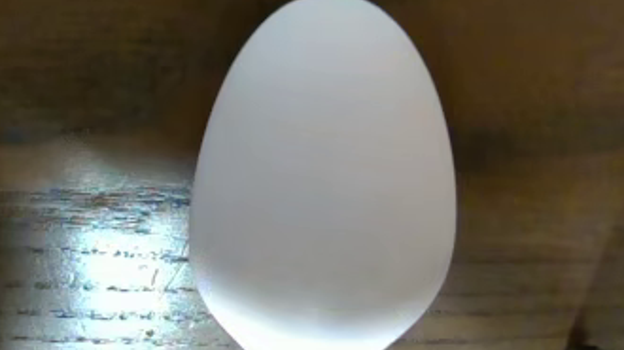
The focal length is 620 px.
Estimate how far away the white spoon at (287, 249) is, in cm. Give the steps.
Actual size ≈ 3.5 cm
Endpoints: (190, 249), (450, 249)
Size in the image = 450 − 190 = 260 px
Distance from the camera = focal length × actual size ÷ size in the image = 620 × 3.5 ÷ 260 = 8.3 cm
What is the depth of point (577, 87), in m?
0.08
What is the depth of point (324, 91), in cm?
7.3
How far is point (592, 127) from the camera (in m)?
0.08
